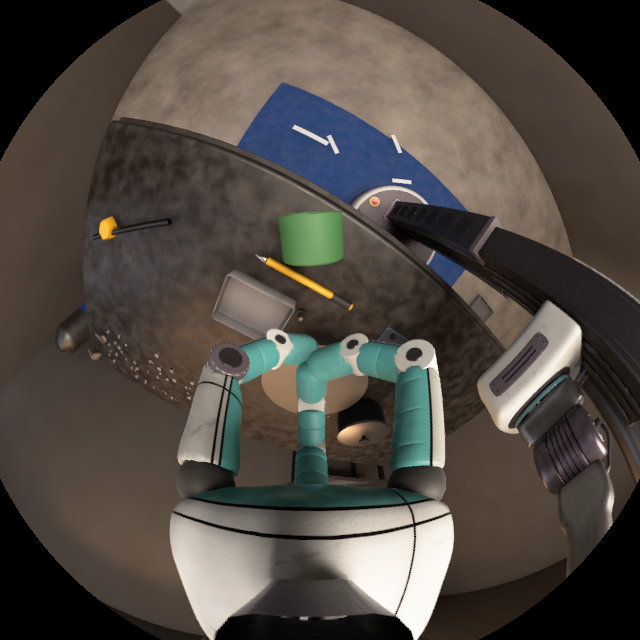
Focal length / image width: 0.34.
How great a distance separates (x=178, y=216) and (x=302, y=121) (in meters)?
0.983

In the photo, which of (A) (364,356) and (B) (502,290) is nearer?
(A) (364,356)

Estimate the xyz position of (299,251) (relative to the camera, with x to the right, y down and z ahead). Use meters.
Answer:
(-0.033, -0.111, 0.336)

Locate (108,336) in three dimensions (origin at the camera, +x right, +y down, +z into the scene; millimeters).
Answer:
(-845, 66, 561)

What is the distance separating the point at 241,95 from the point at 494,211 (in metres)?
1.836

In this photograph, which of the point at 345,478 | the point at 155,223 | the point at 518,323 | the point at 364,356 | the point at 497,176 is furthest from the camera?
the point at 518,323

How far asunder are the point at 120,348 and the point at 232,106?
4.578ft

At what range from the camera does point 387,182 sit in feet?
3.334

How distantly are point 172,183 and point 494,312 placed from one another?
226.4 cm

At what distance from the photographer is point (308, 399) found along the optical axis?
0.101m

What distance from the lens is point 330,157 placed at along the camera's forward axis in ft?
3.102

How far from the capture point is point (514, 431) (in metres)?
0.247

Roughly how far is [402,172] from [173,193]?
117.0 centimetres

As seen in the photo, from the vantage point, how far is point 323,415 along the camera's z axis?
10.6cm

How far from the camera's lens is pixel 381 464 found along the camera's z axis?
111.4 centimetres

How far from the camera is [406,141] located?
88.1cm

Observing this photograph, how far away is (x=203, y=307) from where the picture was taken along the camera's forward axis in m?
0.509

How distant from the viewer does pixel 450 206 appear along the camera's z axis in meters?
1.063

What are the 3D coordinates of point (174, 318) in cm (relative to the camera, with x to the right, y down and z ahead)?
(-42.1, -0.4, 52.5)

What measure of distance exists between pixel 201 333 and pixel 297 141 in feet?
3.579

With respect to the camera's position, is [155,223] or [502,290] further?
[502,290]

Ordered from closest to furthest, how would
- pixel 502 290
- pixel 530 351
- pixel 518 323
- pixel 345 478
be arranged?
pixel 530 351, pixel 502 290, pixel 345 478, pixel 518 323

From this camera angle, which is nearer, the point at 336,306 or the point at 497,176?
the point at 336,306
